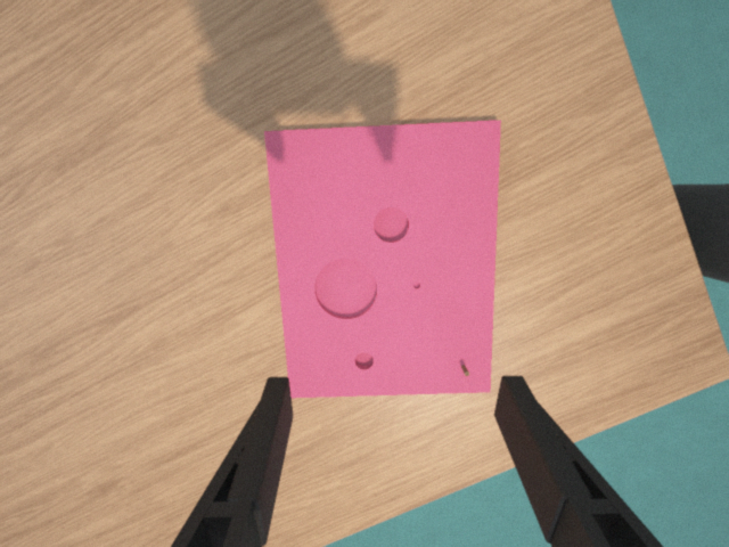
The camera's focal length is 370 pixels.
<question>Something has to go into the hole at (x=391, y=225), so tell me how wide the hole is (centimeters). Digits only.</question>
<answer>3</answer>
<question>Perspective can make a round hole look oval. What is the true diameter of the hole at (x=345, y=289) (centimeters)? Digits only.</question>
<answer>5</answer>
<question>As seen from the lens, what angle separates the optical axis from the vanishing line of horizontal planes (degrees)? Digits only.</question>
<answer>77</answer>
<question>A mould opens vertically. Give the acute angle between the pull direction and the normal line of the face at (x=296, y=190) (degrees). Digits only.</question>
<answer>0</answer>
